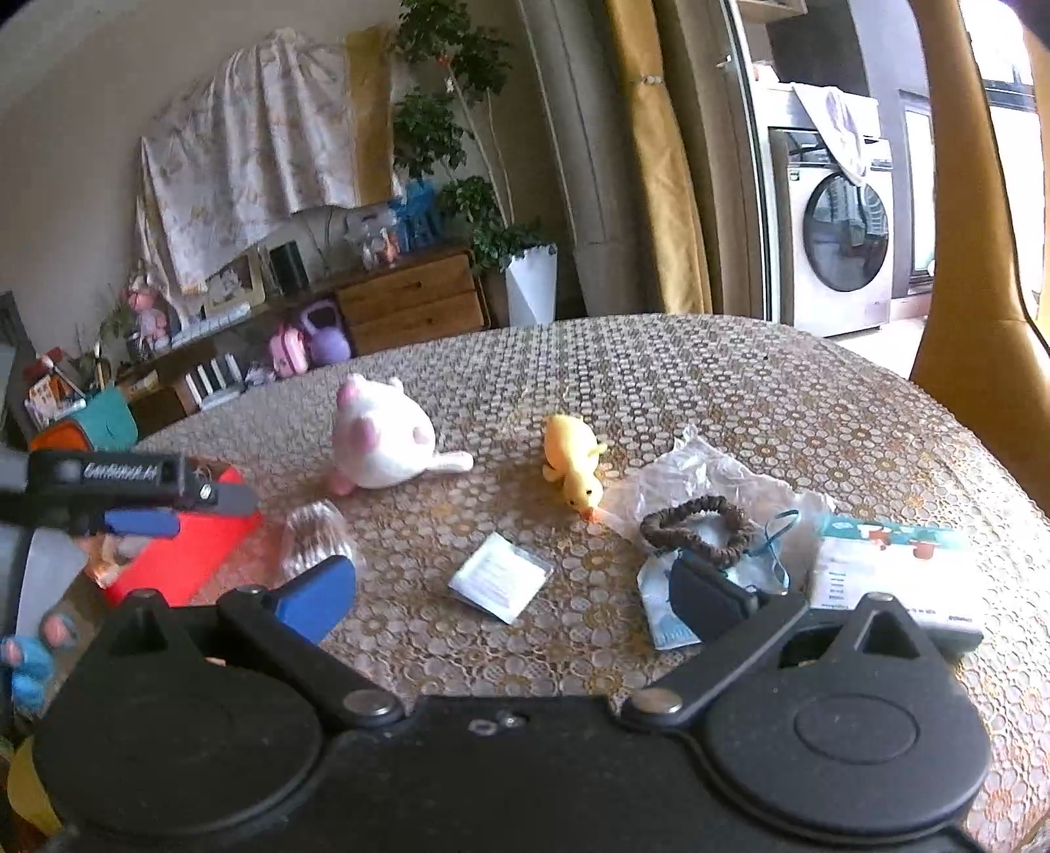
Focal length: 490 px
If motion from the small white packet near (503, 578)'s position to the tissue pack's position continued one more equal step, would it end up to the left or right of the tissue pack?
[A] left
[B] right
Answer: B
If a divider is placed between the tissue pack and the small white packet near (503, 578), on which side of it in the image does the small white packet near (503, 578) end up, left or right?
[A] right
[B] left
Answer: B
